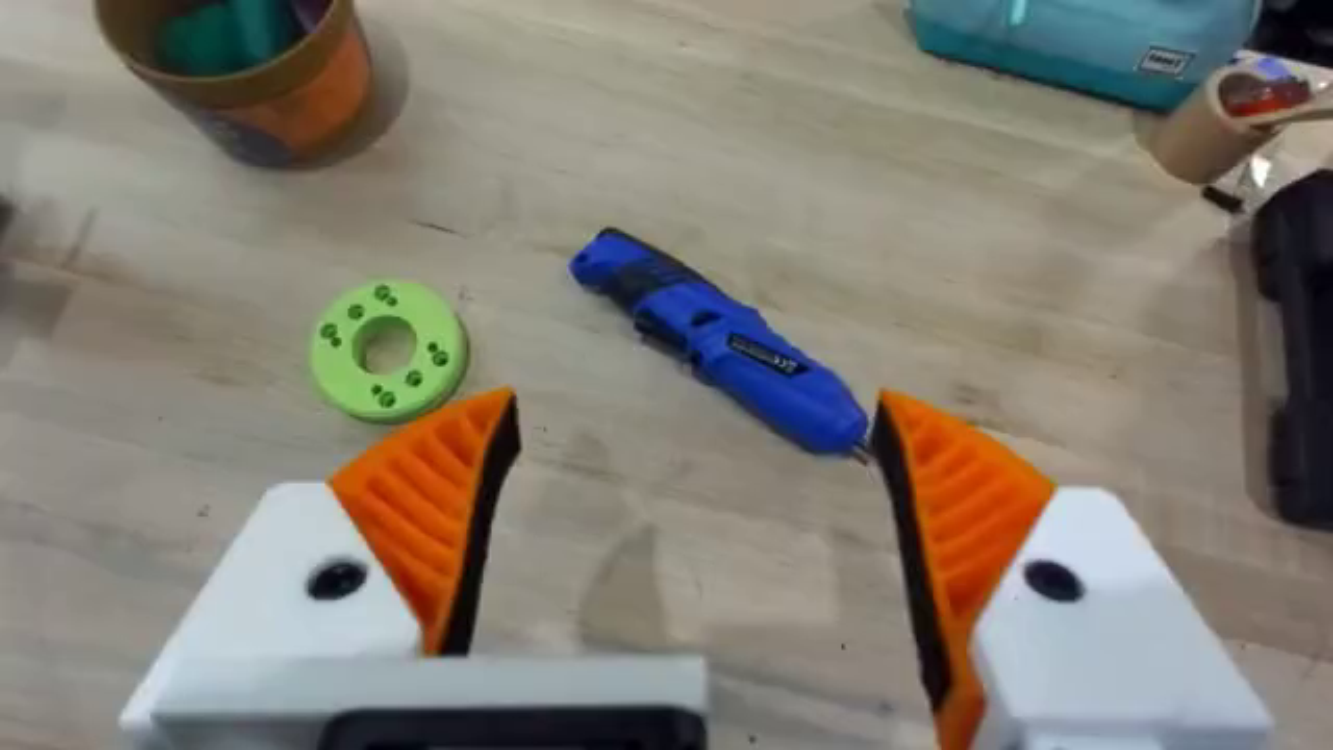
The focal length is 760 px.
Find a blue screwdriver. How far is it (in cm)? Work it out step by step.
Position in the image: (717, 342)
Opposite edges: (704, 380), (757, 310)
Apparent size = √((757 − 704)² + (380 − 310)²) = 88 px
Real size ≈ 5.4 cm
Distance from the camera = focal length × real size ÷ apparent size = 760 × 5.4 ÷ 88 = 46.6 cm
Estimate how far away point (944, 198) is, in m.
0.545
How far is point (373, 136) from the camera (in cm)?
53.3
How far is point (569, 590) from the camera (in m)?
0.446
